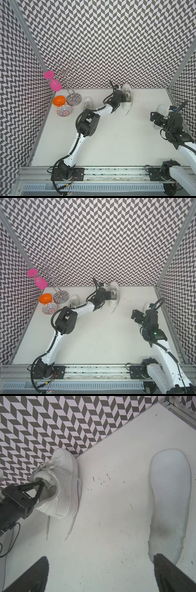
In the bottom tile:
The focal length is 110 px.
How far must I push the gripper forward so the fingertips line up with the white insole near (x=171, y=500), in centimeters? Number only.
15.6
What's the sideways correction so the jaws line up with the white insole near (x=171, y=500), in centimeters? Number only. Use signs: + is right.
16.8
